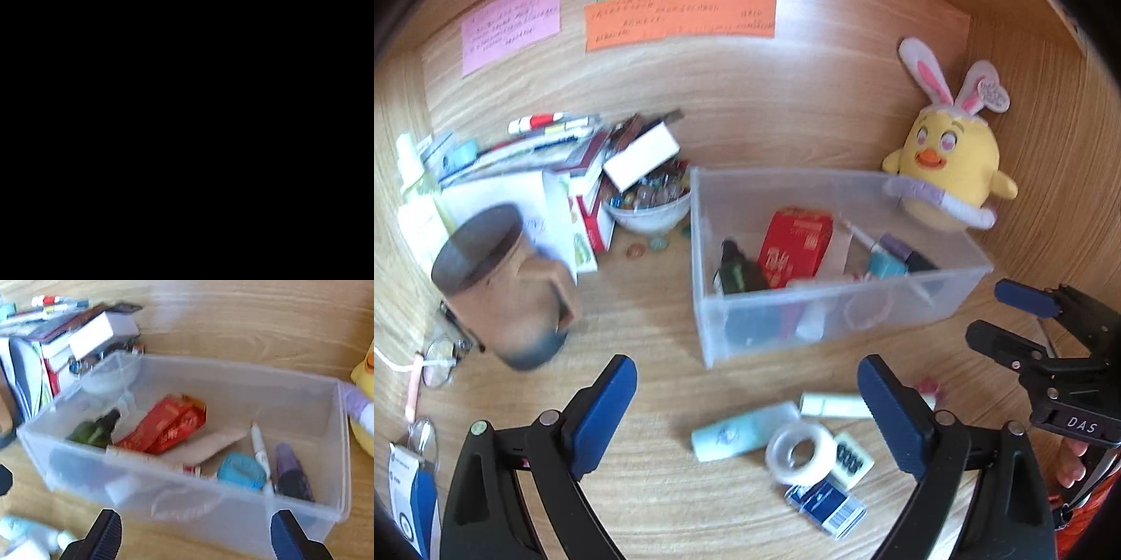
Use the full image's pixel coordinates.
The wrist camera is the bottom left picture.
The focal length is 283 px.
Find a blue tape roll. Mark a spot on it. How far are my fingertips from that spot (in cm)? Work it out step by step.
Where the fingertips would meet: pixel (197, 524), depth ≈ 12.9 cm
Blue tape roll: pixel (241, 469), depth ≈ 22.9 cm
Ahead = object depth - fingertip depth = 22.9 - 12.9 = 10.0 cm
Right of the fingertips ≈ 3.7 cm
Down from the fingertips ≈ -1.7 cm
Distance = √(ahead² + right² + down²) = √(10.0² + 3.7² + (-1.7)²) = 10.8 cm
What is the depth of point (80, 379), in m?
0.275
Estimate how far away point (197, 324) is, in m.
0.359
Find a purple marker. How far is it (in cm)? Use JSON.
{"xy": [291, 472], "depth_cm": 22.6}
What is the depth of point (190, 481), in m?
0.164
